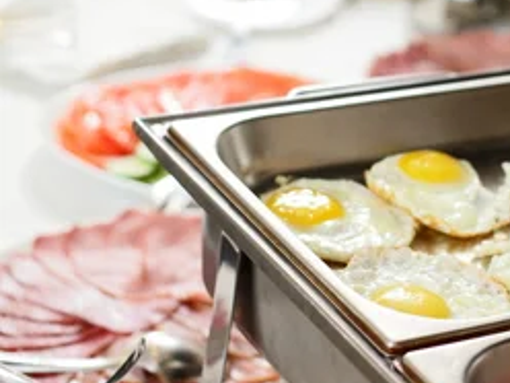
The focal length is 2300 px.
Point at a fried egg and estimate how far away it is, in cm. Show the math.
Pixel: (426, 285)
Opposite edges: (344, 270), (508, 301)
Size in the image = √((508 - 344)² + (301 - 270)²) = 167 px
Real size ≈ 11.9 cm
Depth = focal length · real size / size in the image = 2300 · 11.9 / 167 = 163.9 cm
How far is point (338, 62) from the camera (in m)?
2.279
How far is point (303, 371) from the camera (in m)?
1.561
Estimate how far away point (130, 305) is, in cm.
179.4
